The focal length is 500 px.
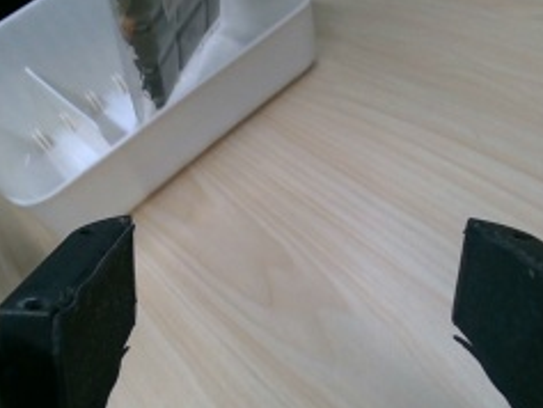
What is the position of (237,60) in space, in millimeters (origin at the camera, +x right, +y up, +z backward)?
(-21, 85, -295)

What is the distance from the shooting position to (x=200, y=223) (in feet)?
0.942

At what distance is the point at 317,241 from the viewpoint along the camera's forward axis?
25.6cm

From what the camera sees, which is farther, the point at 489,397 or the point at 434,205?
the point at 434,205

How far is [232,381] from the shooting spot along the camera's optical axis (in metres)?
0.219

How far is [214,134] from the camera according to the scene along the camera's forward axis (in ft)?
1.031

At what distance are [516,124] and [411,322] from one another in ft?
0.419

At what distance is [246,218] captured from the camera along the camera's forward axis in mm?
280

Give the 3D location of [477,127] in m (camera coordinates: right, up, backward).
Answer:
(0.111, 0.041, -0.275)

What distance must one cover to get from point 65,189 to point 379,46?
226 mm

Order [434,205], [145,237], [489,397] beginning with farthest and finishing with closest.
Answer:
1. [145,237]
2. [434,205]
3. [489,397]

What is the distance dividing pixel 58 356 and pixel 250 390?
163 mm

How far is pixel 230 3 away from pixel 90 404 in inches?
14.87

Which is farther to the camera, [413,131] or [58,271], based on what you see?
[413,131]

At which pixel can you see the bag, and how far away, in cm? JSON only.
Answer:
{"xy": [161, 3], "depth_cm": 26.5}

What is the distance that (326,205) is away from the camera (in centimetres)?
26.9

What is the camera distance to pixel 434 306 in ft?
0.712

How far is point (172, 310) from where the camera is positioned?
0.253m
